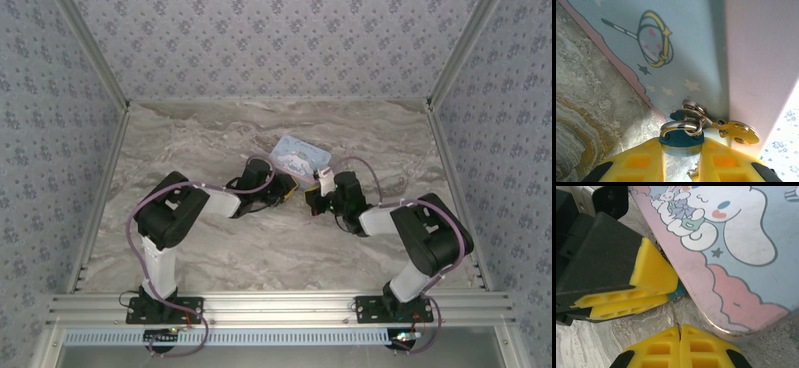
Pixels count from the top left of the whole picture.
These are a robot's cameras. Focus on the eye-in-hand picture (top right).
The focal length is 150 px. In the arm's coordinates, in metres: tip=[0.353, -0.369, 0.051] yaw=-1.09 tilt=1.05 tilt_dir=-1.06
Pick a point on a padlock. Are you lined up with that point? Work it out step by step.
Padlock: pixel (681, 141)
Going straight down, the gripper lands at: (642, 130)
Offset right in the picture ≈ -0.006 m, ignoring height (the point only appears right of the landing spot because of the viewpoint)
Offset up in the picture ≈ 0.012 m, ignoring height (the point only appears below the landing spot because of the viewpoint)
Picture right, in the arm's axes = (cos(yaw), sin(yaw)) = (cos(-1.09), sin(-1.09)) = (0.462, -0.887)
Picture up, in the arm's axes = (-sin(yaw), cos(yaw)) = (0.887, 0.462)
Move = offset right × picture right + offset up × picture up = -0.006 × (0.462, -0.887) + 0.012 × (0.887, 0.462) = (0.008, 0.011) m
Goal = tip + move = (0.353, -0.369) + (0.008, 0.011) = (0.361, -0.358) m
Distance to move = √(0.008² + 0.011²) = 0.014 m
Lined up (within 0.02 m)? 0.014 < 0.02, so yes
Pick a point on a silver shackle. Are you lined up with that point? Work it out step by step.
Silver shackle: pixel (678, 126)
Going straight down, the gripper lands at: (642, 130)
Offset right in the picture ≈ -0.007 m, ignoring height (the point only appears right of the landing spot because of the viewpoint)
Offset up in the picture ≈ 0.023 m
Picture right, in the arm's axes = (cos(yaw), sin(yaw)) = (cos(-1.09), sin(-1.09)) = (0.462, -0.887)
Picture up, in the arm's axes = (-sin(yaw), cos(yaw)) = (0.887, 0.462)
Move = offset right × picture right + offset up × picture up = -0.007 × (0.462, -0.887) + 0.023 × (0.887, 0.462) = (0.017, 0.017) m
Goal = tip + move = (0.353, -0.369) + (0.017, 0.017) = (0.370, -0.352) m
Distance to move = √(0.017² + 0.017²) = 0.024 m
Lined up (within 0.02 m)? 0.024 ≥ 0.02, so no
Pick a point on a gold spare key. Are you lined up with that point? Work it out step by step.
Gold spare key: pixel (741, 132)
Going straight down, the gripper lands at: (642, 130)
Offset right in the picture ≈ 0.000 m
Offset up in the picture ≈ 0.025 m
Picture right, in the arm's axes = (cos(yaw), sin(yaw)) = (cos(-1.09), sin(-1.09)) = (0.462, -0.887)
Picture up, in the arm's axes = (-sin(yaw), cos(yaw)) = (0.887, 0.462)
Move = offset right × picture right + offset up × picture up = 0.000 × (0.462, -0.887) + 0.025 × (0.887, 0.462) = (0.022, 0.012) m
Goal = tip + move = (0.353, -0.369) + (0.022, 0.012) = (0.375, -0.357) m
Distance to move = √(0.022² + 0.012²) = 0.025 m
Lined up (within 0.02 m)? 0.025 ≥ 0.02, so no
